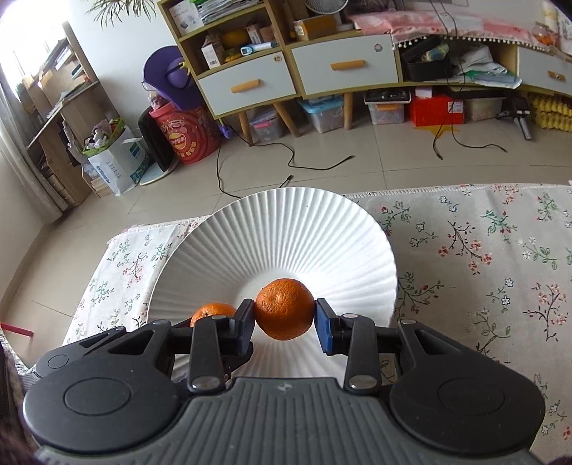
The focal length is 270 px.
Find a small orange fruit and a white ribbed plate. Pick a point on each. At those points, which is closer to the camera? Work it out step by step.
Small orange fruit: at (285, 307), depth ≈ 12.9 cm
White ribbed plate: at (312, 236), depth ≈ 23.1 cm
Depths: 12.9 < 23.1
Closer: small orange fruit
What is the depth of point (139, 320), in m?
0.257
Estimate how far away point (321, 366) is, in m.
0.153
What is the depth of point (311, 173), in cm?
89.2
